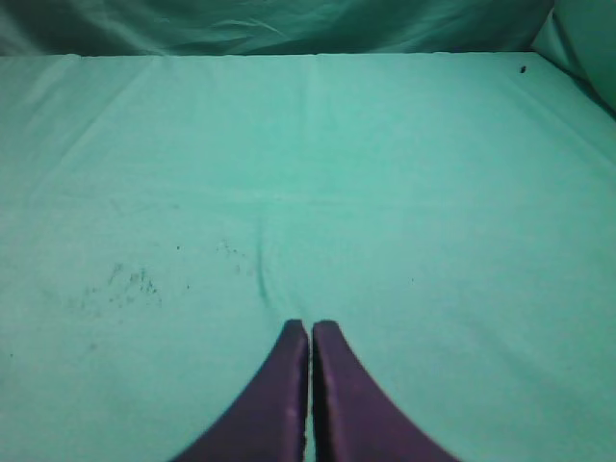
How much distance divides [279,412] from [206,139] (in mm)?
443

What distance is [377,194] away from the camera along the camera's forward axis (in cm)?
40.2

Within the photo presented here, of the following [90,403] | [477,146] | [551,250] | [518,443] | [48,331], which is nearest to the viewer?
[518,443]

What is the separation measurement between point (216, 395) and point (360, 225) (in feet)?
0.55

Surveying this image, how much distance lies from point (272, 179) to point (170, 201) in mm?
91

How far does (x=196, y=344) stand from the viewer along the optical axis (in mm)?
290

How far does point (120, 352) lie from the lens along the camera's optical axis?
287 mm

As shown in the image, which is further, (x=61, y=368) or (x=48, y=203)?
(x=48, y=203)

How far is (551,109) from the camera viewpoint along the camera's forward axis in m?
0.50

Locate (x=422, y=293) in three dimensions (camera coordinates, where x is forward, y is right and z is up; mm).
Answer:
(313, 74, -52)

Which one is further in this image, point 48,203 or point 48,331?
point 48,203

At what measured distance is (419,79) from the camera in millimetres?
583

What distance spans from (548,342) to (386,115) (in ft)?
1.00

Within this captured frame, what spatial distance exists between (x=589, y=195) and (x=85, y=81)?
0.60 metres

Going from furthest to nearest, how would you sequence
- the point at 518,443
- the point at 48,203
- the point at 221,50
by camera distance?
1. the point at 221,50
2. the point at 48,203
3. the point at 518,443

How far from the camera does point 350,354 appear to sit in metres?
0.10

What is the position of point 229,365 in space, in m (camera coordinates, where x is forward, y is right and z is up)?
(0.277, -0.047, -0.088)

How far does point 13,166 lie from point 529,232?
467 millimetres

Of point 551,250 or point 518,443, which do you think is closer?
point 518,443

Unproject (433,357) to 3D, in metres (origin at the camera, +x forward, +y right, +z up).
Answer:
(0.275, 0.071, -0.083)

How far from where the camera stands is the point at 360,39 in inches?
26.65

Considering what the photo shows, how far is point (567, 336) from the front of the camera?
281 mm

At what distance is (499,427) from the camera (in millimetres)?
241
